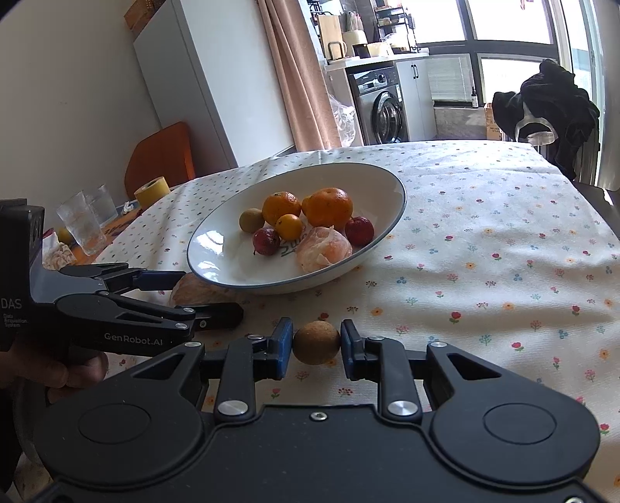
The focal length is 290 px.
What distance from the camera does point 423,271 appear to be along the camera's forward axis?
20.7 centimetres

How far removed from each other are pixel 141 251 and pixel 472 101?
2.799 metres

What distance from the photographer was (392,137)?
183.2cm

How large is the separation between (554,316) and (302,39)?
4.486ft

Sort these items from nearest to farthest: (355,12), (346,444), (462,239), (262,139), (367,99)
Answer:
(346,444) → (462,239) → (262,139) → (367,99) → (355,12)

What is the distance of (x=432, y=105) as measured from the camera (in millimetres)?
2315

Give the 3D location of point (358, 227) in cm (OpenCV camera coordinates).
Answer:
(3.3, -2.2, 23.5)

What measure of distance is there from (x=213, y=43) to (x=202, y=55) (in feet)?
0.253

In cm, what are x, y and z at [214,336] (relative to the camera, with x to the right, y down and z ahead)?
(-7.9, 6.2, 20.5)

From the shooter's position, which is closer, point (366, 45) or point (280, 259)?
point (280, 259)

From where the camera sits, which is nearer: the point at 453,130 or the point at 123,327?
the point at 123,327

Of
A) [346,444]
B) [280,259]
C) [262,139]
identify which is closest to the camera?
[346,444]

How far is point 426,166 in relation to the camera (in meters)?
0.357

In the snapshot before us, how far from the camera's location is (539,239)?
19.2cm

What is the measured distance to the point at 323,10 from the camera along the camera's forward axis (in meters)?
1.289

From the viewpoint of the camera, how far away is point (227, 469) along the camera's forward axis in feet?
0.125

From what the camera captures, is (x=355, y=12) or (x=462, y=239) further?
(x=355, y=12)

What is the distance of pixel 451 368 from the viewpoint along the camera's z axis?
0.229 feet

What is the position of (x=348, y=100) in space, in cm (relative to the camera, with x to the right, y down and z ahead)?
(16.7, -87.3, 146.5)

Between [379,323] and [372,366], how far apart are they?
93 millimetres

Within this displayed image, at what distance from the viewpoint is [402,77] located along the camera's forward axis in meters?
1.814

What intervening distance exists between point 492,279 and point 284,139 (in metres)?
1.185

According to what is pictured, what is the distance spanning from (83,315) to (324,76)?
141.3 cm
